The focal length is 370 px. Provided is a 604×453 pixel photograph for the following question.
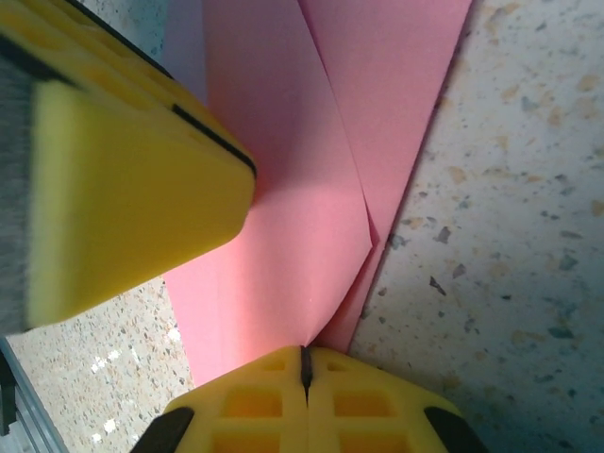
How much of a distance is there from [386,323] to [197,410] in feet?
0.136

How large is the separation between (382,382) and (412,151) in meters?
0.045

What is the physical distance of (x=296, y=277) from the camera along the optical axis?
3.64 inches

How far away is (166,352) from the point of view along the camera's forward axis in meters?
0.143

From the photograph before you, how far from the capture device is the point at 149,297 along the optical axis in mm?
146

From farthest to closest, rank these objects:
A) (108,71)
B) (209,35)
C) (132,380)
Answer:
(132,380) > (209,35) > (108,71)

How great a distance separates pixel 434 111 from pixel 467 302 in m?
0.036

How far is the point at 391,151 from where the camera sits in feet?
0.243

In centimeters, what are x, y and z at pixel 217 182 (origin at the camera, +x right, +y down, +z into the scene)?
(-1.5, -0.8, 6.3)

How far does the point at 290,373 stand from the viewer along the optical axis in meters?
0.076

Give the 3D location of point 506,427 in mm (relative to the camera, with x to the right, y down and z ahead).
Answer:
(37, 36, 67)

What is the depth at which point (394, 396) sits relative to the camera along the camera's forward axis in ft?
0.218

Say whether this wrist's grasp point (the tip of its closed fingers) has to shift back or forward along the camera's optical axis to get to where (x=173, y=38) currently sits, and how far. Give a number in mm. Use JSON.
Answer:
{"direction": "forward", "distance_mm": 21}

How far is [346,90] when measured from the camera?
0.256 feet

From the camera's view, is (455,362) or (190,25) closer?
(455,362)

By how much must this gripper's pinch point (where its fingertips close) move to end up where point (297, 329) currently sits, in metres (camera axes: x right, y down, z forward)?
(-0.003, -0.009, 0.002)

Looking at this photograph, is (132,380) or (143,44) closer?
(143,44)

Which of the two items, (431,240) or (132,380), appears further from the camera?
(132,380)

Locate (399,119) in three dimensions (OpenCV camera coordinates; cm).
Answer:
(1.9, -2.2, 7.2)

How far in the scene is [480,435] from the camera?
0.231 ft

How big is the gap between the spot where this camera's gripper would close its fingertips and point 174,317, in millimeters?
65

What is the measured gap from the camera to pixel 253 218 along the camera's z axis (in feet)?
0.326

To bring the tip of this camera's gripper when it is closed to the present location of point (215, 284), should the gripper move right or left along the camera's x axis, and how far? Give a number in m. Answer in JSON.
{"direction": "left", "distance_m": 0.029}

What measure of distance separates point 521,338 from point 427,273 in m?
0.019

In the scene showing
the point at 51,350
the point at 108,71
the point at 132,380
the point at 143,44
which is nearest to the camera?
the point at 108,71

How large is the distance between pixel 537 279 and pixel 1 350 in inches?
17.00

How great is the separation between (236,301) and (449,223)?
0.066 metres
